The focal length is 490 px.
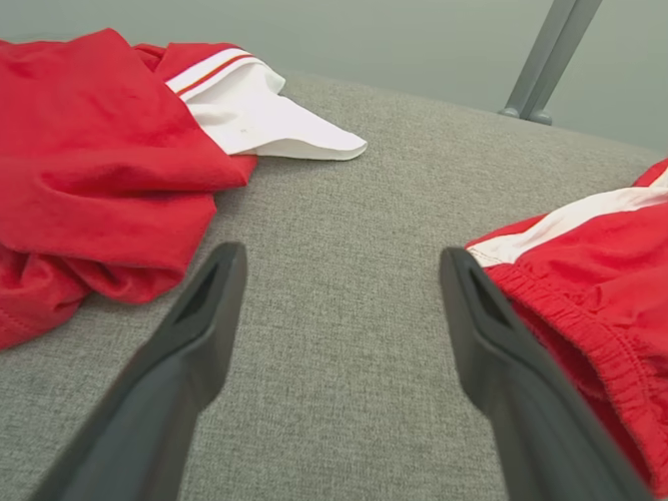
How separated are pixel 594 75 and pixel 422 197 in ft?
1.901

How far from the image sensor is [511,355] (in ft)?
0.248

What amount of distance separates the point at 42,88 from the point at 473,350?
0.830ft

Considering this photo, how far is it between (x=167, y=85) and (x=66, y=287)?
0.141 m

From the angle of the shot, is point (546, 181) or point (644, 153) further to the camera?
point (644, 153)

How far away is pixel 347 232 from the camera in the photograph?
0.861ft

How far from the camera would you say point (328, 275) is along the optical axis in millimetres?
238

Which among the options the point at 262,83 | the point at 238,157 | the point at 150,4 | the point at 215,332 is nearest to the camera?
the point at 215,332

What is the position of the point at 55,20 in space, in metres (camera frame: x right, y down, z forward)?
(-0.404, -0.335, 0.677)

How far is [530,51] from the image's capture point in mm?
684

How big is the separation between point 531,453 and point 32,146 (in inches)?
9.03

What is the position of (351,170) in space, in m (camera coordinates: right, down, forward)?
(0.011, -0.051, 0.304)

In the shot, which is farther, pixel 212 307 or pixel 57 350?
pixel 57 350

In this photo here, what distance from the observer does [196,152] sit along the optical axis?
0.234 m

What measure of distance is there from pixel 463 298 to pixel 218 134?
20.9cm

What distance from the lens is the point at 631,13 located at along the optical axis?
0.650m

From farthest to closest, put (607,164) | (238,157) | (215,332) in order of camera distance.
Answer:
(607,164) → (238,157) → (215,332)

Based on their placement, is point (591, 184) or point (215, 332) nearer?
point (215, 332)

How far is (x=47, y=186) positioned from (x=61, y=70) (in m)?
0.104

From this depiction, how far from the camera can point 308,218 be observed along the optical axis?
0.264m

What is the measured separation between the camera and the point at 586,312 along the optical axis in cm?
19.9

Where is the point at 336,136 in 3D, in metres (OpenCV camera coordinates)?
(0.002, -0.074, 0.311)

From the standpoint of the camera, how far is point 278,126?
0.277 m
